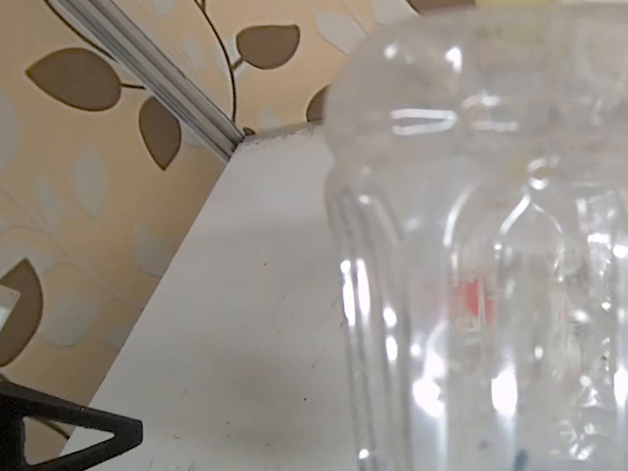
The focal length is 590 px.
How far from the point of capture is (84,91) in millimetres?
851

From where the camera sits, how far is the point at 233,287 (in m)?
0.698

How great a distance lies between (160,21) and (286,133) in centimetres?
18.2

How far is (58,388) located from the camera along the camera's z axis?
0.795 metres

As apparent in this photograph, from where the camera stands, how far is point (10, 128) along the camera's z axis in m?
0.794

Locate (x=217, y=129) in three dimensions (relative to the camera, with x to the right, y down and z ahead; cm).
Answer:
(-11.7, -13.7, 93.3)

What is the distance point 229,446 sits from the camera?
0.556 metres

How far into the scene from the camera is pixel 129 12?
0.848 m

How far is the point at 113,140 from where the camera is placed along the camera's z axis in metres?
0.868

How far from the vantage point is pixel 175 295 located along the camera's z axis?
76.3 centimetres

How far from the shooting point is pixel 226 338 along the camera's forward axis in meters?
0.652

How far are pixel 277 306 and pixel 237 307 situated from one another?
6.2 centimetres

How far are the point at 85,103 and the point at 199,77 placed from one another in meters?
0.133

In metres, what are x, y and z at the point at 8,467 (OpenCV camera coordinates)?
(-0.164, 0.127, 0.415)

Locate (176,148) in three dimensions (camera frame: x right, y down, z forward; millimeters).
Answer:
(-165, -109, 923)
